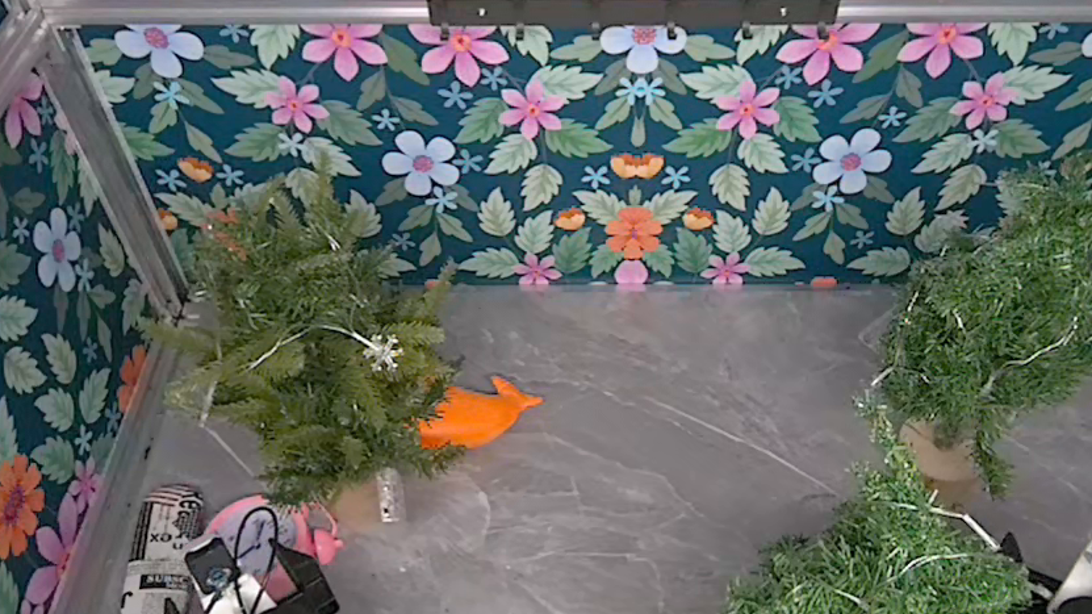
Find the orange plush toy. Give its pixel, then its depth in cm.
(467, 417), 106.0 cm
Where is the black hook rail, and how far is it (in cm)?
(443, 11), 93.3 cm
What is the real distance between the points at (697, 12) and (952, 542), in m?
0.596
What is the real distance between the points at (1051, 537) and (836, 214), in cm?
44.0
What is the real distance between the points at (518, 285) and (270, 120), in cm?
36.1
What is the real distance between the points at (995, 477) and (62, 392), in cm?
96.5
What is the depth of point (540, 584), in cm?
97.1
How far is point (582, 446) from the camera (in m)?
1.081
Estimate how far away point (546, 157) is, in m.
1.118
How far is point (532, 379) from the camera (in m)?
1.146
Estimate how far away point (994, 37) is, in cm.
100.0
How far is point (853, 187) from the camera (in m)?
1.152
